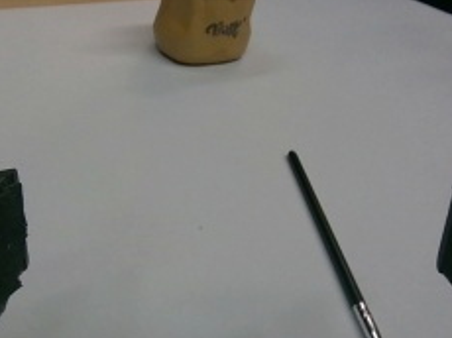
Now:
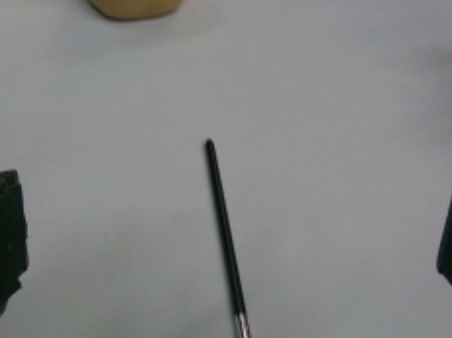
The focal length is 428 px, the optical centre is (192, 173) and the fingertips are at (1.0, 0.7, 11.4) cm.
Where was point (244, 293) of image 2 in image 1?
[356, 284]
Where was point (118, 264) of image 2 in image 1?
[213, 255]
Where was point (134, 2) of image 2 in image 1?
[204, 46]
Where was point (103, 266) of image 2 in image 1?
[197, 257]
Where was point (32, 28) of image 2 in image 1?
[111, 71]
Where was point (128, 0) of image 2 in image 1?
[199, 44]
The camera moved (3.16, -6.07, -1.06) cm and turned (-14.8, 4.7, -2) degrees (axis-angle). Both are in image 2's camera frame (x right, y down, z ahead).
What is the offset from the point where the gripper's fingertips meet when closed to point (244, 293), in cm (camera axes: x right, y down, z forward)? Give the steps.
Match in image 1: (356, 284)
Lens distortion: small
With the camera's turn undone = (356, 284) rotated by (14.8, -4.7, 2) degrees = (310, 174)
Shift in y = 174 - 293 = -119 px
Pixels from centre = 174 - 173 = 1 px
Depth = (focal length * move down - pixels from centre * move ahead) / shift = (428 * (-6.07) - 1 * (-1.06)) / (-119) = (-2597.96 - (-1.06)) / (-119) = -2596.9 / (-119) = 21.8 cm
Right of the camera = (x - centre x) * depth / focal length = (244 - 192) * 21.8 / 428 = 2.6 cm
Down from the camera = (y - centre y) * depth / focal length = (293 - 173) * 21.8 / 428 = 6.1 cm
Offset = (right, down, depth) - fingertips = (2.6, 6.1, 21.8) - (1.0, 0.7, 11.4) = (1.6, 5.4, 10.4) cm
Between the fingers? no
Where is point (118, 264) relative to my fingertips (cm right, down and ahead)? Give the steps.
Match in image 1: (213, 255)
Lens distortion: small
With the camera's turn undone = (213, 255) rotated by (14.8, -4.7, 2) degrees = (177, 143)
Shift in y = 143 - 264 = -121 px
Pixels from centre = 143 - 173 = -30 px
Depth = (focal length * move down - pixels from centre * move ahead) / shift = (428 * (-6.07) - (-30) * (-1.06)) / (-121) = (-2597.96 - 31.8) / (-121) = -2629.76 / (-121) = 21.7 cm
Right of the camera = (x - centre x) * depth / focal length = (118 - 192) * 21.7 / 428 = -3.8 cm
Down from the camera = (y - centre y) * depth / focal length = (264 - 173) * 21.7 / 428 = 4.6 cm
Offset = (right, down, depth) - fingertips = (-3.8, 4.6, 21.7) - (1.0, 0.7, 11.4) = (-4.8, 3.9, 10.3) cm
Between the fingers? no
